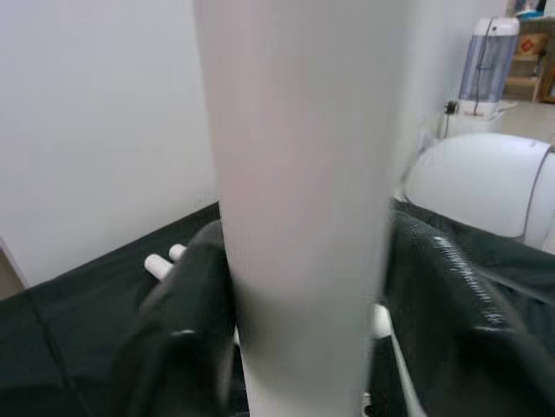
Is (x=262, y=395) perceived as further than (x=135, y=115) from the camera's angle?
No

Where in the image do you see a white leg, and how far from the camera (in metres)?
(304, 174), 0.059 metres

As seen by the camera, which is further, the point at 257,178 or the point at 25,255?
the point at 25,255

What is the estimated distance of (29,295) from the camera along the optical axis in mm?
492

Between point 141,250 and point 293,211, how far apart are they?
56.1cm

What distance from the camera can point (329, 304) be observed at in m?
0.07

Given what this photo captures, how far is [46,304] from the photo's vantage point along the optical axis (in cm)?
47.7

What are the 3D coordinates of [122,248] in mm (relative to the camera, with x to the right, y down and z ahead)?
(-260, 67, 576)

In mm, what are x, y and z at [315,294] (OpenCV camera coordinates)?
(6, 16, 67)

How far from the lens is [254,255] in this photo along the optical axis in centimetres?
6.6

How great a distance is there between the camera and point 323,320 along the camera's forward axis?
0.07 m

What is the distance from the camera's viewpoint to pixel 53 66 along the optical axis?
1.525 feet

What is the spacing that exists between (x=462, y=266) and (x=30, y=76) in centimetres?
55.4

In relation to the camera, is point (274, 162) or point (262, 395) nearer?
point (274, 162)

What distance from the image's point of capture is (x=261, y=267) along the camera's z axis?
0.07m

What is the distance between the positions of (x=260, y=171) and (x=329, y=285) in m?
0.03

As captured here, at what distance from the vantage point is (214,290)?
69mm
